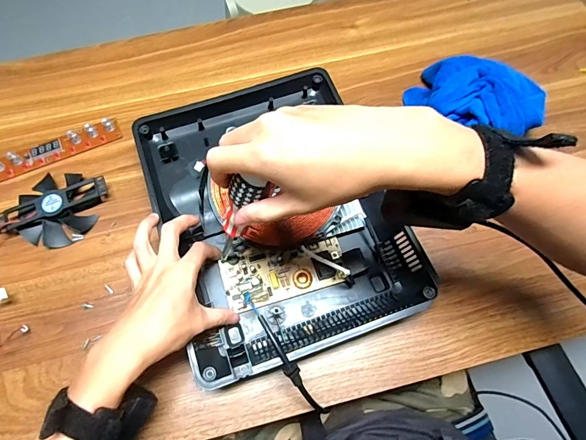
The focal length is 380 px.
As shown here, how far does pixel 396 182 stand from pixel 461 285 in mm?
283

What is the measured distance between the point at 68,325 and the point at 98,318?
0.115 feet

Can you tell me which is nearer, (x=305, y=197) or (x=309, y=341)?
(x=305, y=197)

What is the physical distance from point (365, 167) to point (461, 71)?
38.1cm

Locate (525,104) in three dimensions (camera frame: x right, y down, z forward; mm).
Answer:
(291, -145, 501)

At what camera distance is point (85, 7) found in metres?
2.08

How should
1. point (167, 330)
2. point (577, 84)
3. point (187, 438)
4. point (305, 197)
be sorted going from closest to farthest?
point (305, 197) → point (167, 330) → point (187, 438) → point (577, 84)

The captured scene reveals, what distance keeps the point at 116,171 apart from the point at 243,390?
1.094 ft

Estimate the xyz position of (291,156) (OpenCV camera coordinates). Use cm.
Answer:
(-0.2, -4.2, 24.6)

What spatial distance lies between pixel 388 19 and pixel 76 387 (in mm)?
676

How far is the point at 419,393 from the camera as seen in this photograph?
57.0 cm

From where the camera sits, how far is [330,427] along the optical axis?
1.783 ft

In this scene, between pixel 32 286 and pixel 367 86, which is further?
pixel 367 86

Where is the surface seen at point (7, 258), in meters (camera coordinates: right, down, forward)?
(-0.362, 0.049, 0.450)

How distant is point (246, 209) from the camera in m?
0.29

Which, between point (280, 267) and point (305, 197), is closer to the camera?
point (305, 197)

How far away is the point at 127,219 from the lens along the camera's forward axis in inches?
19.11

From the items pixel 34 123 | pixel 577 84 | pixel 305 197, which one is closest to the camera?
pixel 305 197

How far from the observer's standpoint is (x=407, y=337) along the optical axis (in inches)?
17.62

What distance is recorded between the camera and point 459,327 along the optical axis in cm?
45.7

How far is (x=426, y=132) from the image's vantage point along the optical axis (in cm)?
25.2

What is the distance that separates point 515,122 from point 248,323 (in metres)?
0.41

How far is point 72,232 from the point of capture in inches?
18.33
